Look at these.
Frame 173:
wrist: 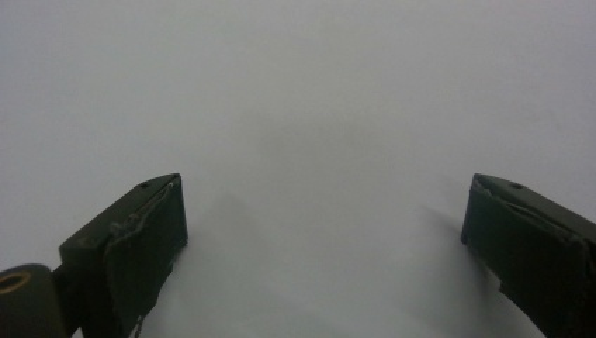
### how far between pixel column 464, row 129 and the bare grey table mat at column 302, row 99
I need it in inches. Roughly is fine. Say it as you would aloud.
three inches

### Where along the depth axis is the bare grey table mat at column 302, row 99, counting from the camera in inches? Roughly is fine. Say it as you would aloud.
five inches

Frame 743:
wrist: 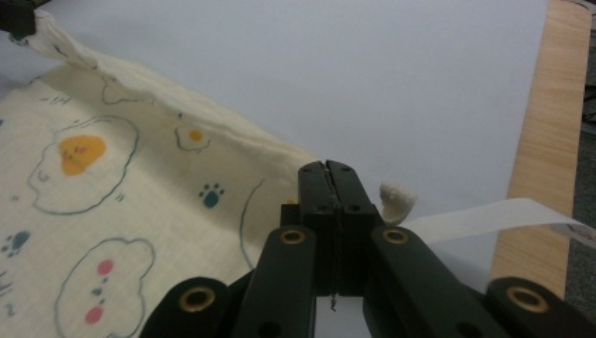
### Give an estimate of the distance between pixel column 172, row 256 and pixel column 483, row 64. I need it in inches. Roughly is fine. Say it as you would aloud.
ten inches

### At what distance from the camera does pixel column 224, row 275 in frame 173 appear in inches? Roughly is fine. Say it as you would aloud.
four inches

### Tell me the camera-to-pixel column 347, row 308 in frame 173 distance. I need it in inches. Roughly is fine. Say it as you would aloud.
three inches

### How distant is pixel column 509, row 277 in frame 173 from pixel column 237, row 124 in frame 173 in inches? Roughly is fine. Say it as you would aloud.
four inches

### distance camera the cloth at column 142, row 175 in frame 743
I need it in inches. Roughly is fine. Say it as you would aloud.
eight inches

